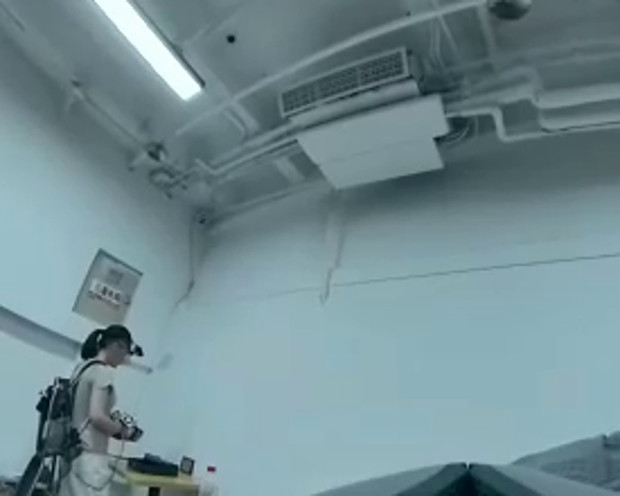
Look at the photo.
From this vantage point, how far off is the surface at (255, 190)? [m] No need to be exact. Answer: About 3.61 meters.
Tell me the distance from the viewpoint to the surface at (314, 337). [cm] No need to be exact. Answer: About 230 centimeters.
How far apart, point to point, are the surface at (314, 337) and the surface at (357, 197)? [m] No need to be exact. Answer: About 1.19 meters.
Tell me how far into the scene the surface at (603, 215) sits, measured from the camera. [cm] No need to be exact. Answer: About 144 centimeters.
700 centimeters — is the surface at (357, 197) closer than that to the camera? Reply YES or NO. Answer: YES.
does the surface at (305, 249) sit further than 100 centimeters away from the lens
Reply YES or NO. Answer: YES.
